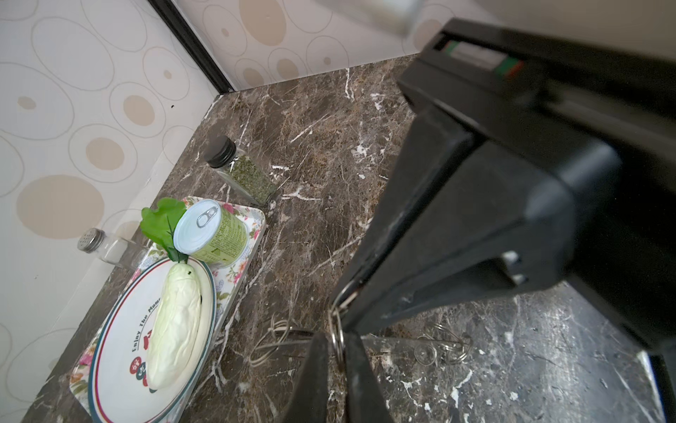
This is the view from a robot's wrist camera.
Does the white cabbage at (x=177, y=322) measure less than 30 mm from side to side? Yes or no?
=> No.
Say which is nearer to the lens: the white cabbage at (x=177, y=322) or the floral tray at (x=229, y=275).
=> The white cabbage.
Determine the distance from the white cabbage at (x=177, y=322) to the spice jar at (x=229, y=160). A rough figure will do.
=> 192 mm.
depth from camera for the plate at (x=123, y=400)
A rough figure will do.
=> 288 mm.
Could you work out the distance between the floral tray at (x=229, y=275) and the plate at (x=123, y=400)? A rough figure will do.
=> 176 mm.
